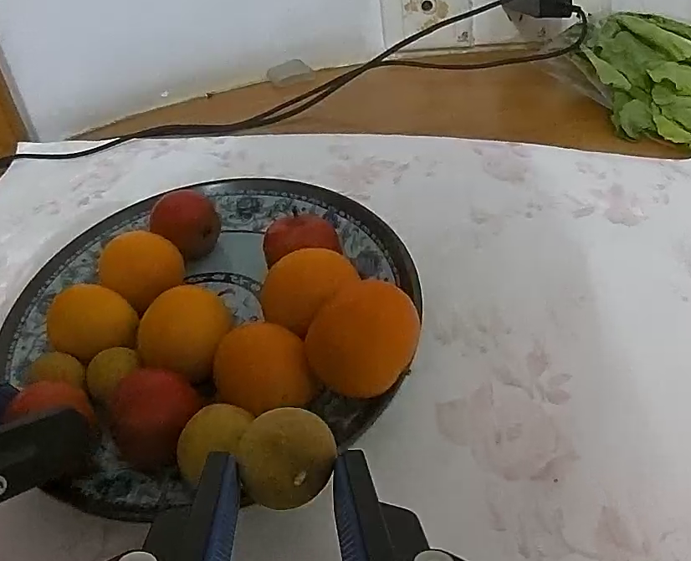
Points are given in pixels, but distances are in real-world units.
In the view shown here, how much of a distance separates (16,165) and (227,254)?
0.267 metres

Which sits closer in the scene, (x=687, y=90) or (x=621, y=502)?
(x=621, y=502)

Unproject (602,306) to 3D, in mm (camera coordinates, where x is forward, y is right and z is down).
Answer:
(200, 110, 9)

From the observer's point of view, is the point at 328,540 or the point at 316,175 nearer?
the point at 328,540

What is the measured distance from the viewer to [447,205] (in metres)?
0.261

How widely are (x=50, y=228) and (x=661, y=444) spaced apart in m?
0.332

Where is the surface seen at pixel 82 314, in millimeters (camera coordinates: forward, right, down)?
(173, -97, 11)

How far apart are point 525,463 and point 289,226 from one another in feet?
0.403

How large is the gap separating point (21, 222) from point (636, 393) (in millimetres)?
351

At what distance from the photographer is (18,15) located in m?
0.320

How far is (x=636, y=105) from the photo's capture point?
1.072ft

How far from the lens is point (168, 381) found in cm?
14.7

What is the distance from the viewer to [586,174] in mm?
278

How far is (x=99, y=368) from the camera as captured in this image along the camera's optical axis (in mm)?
163

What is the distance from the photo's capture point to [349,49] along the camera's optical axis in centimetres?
43.8

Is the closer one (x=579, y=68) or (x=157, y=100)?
(x=579, y=68)

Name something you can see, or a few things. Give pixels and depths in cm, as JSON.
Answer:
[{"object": "blue patterned plate", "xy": [396, 267], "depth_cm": 20.0}, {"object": "white flowered cloth", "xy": [663, 358], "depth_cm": 17.7}, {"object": "wall socket", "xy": [486, 28], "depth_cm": 44.7}, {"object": "small yellow-green fruit", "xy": [288, 455], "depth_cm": 11.3}]

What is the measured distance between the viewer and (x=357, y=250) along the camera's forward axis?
21.8 cm
